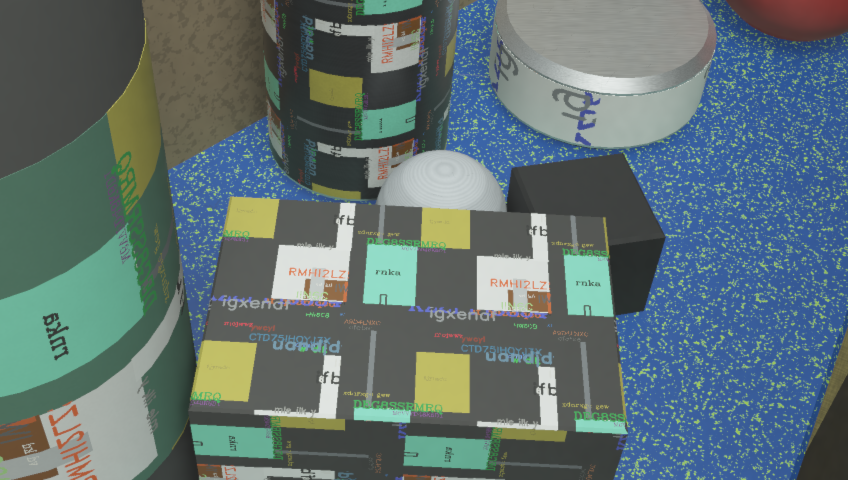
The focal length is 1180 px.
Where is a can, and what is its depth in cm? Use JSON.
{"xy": [602, 67], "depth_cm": 42.7}
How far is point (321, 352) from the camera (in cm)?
30.1
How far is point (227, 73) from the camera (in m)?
0.422
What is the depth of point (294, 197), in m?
0.423
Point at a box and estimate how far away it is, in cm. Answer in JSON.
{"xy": [408, 346], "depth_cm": 30.3}
